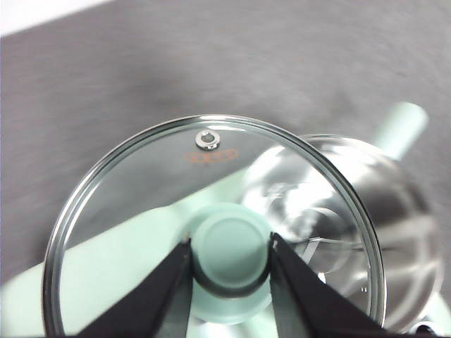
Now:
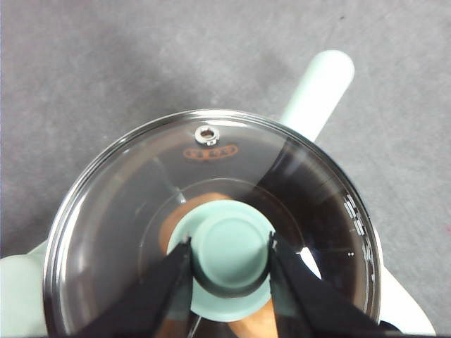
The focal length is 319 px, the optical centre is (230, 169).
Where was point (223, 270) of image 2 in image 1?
moved
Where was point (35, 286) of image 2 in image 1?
hidden
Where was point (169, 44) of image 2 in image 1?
[264, 70]
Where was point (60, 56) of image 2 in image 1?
[178, 64]
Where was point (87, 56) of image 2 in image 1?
[199, 68]
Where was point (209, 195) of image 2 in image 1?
hidden
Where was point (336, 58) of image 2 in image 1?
[415, 110]
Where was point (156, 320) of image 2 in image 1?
on the gripper
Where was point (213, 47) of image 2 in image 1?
[298, 79]
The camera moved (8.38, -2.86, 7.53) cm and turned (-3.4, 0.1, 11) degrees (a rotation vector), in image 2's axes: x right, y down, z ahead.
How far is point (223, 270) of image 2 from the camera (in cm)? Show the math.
Match in image 1: it moved, so can't triangulate
Estimated depth ≈ 11.1 cm
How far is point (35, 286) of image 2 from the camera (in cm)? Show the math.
Match in image 1: hidden, so can't triangulate
Estimated depth ≈ 20.1 cm
